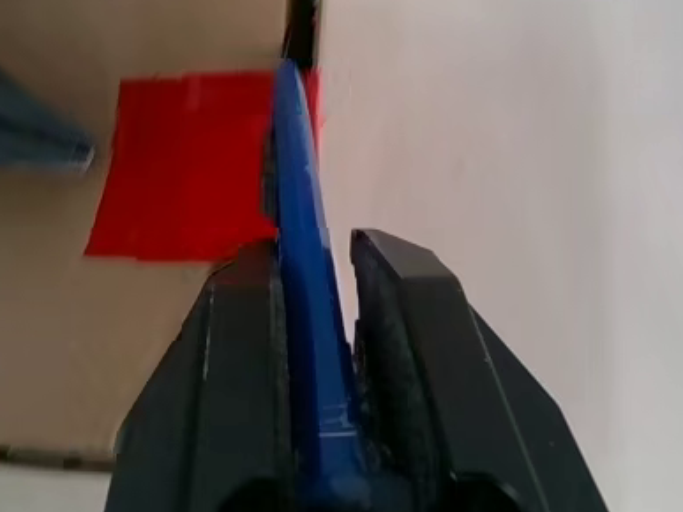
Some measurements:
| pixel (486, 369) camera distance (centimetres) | 6.8 |
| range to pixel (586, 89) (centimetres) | 21.4 |
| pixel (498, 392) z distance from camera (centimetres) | 6.6 |
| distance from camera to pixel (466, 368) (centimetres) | 6.7 |
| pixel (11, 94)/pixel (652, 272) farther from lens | pixel (652, 272) |
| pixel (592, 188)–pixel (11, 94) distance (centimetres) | 16.1 |
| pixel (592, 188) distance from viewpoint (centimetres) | 21.0 |
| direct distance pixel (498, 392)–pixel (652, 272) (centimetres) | 15.8 |
